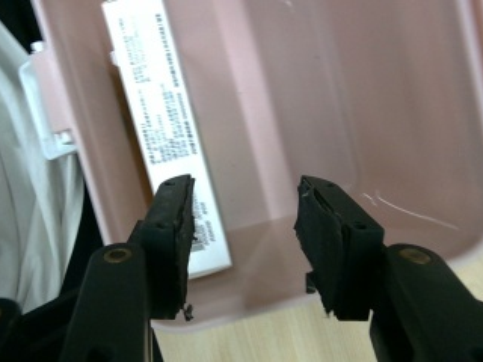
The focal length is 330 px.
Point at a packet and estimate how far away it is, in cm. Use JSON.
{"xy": [162, 128], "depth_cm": 15.8}
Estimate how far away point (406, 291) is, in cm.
5.8
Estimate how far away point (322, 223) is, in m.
0.08
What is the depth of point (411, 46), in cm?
15.1
